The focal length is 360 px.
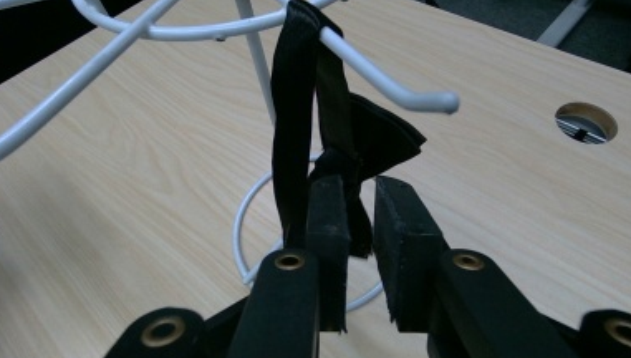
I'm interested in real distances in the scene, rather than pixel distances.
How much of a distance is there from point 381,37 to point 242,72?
161 mm

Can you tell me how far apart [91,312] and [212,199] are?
12.0 cm

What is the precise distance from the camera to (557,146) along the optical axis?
0.981 ft

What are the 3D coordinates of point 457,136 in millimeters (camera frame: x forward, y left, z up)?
(318, -127, 38)

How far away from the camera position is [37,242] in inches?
12.23

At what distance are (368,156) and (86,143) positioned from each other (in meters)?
0.344

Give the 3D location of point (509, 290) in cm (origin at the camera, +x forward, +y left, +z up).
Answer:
(6.1, -3.4, -2.0)

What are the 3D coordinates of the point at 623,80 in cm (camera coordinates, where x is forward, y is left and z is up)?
(33.0, -29.2, 9.4)

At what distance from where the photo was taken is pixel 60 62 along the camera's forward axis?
17.79 inches

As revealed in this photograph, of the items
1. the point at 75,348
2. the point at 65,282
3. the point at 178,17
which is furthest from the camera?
the point at 178,17

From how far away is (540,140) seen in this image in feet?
0.999

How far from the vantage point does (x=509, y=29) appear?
1394mm

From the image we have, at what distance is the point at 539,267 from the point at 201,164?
28.7cm

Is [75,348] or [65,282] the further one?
[65,282]

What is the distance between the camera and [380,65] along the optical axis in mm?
381

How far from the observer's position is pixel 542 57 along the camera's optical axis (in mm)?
360

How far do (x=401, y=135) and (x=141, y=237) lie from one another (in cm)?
25.6

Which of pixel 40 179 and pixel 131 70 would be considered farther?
pixel 131 70

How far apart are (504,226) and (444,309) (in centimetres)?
23.0

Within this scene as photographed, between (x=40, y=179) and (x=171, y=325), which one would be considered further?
(x=40, y=179)

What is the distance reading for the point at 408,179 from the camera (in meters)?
0.298

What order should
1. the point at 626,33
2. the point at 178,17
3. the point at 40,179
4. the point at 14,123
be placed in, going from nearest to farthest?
the point at 40,179 → the point at 14,123 → the point at 178,17 → the point at 626,33

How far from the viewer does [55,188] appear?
342 mm
